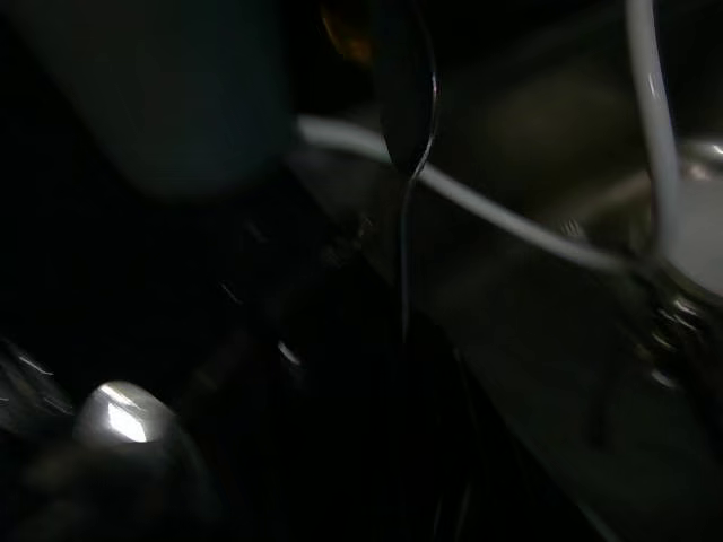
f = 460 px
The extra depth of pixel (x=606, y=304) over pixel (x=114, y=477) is 33.8 cm.
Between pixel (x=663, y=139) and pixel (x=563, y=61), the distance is 17.3 cm.
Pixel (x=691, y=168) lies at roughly 48.8 cm from the camera.
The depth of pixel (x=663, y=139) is 19.8 cm.
